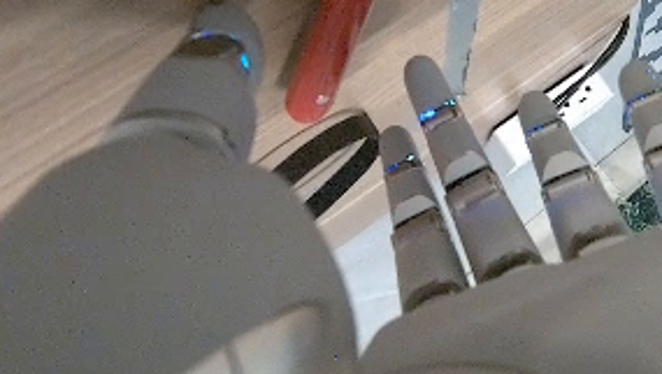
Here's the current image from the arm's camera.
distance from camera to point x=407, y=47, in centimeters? 24.1
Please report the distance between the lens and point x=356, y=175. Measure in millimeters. 319
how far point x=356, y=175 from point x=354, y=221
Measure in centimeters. 22.0
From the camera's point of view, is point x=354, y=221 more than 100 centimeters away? No
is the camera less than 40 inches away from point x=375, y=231 Yes
